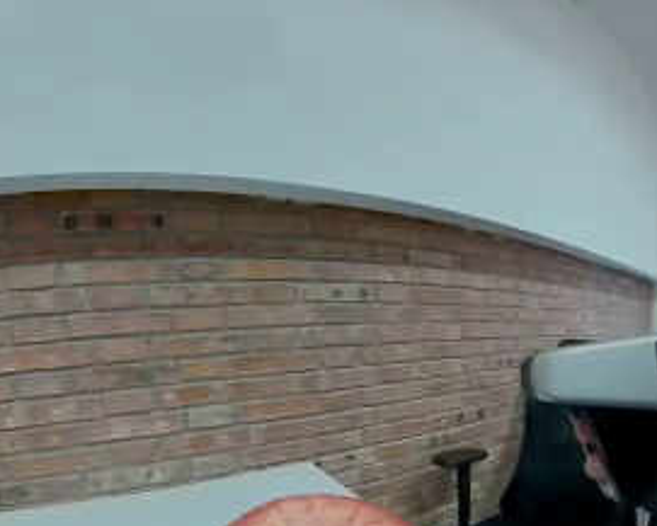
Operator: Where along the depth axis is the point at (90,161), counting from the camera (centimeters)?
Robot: Approx. 64.7 centimeters
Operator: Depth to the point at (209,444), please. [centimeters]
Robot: Approx. 74.7 centimeters
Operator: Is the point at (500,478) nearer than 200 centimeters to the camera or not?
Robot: Yes
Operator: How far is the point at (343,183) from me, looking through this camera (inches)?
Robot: Approx. 35.2 inches
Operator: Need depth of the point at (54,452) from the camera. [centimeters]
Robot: Approx. 59.2 centimeters
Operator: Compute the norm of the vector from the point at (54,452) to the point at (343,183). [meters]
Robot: Approx. 0.879 meters
